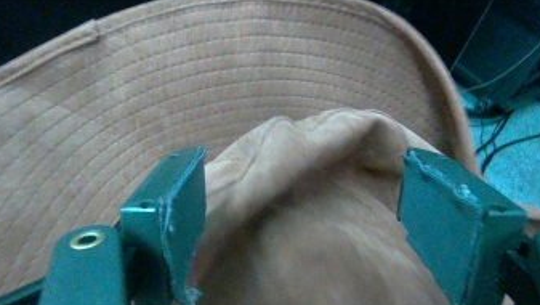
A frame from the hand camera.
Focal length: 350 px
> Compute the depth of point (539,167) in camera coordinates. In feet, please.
4 ft
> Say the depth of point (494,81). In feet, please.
4 ft
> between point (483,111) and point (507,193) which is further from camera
Point (483,111)
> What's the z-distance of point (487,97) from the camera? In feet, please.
5 ft
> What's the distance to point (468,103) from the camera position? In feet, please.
5 ft
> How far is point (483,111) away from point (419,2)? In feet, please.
2 ft
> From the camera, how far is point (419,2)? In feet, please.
4 ft
